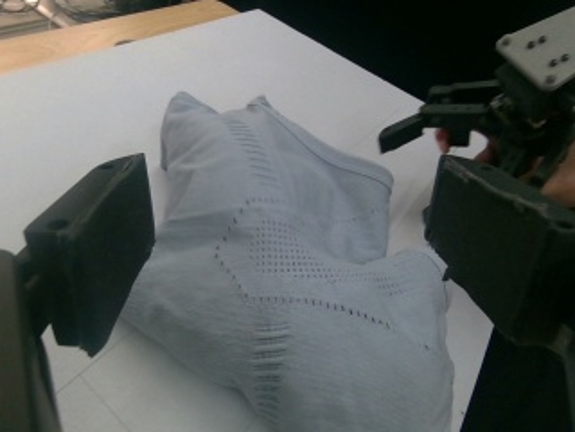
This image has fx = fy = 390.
What depth does the camera see the garment at pixel x=297, y=270 at?
20.8 centimeters.
What depth does the camera see point x=502, y=121 at?
31.8 centimeters.
What depth does the camera see point x=261, y=45 at?
56.7 centimeters.
What depth does the camera see point x=117, y=362 at?
22.8 centimeters.
What depth does the camera see point x=168, y=143 at?
29.4 centimeters.
